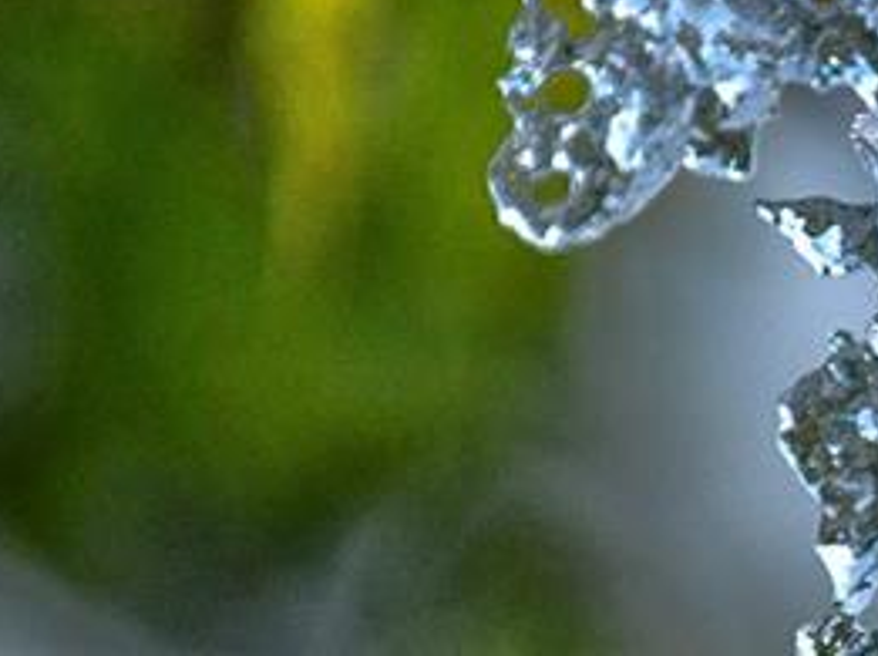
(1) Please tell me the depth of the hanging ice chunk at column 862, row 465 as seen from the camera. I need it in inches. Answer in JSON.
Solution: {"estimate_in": 12.1}
